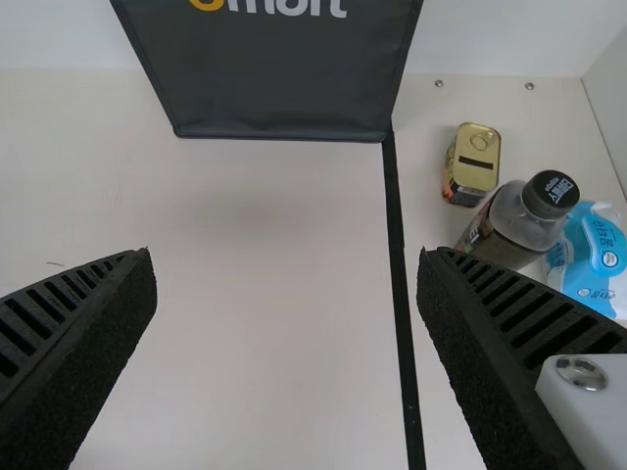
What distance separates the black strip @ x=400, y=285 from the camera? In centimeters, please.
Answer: 45.3
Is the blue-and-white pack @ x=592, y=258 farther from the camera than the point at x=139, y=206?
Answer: No.
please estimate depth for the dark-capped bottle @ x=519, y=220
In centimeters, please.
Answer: 34.0
